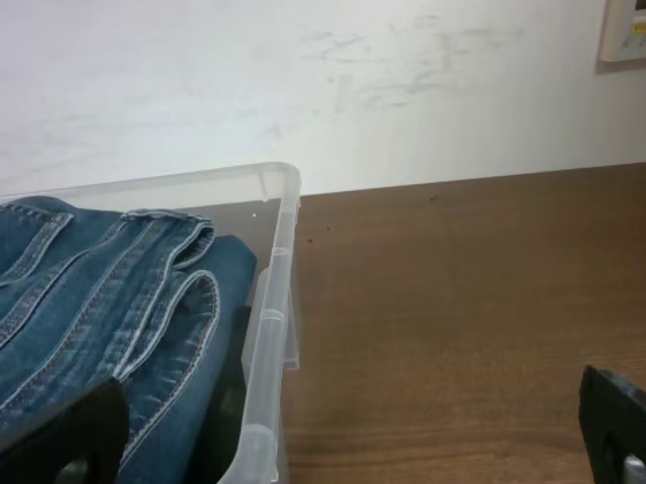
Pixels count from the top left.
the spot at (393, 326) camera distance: 14.6 inches
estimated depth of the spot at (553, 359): 12.5 inches
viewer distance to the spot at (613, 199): 20.4 inches
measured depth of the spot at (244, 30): 20.8 inches
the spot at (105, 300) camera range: 9.5 inches
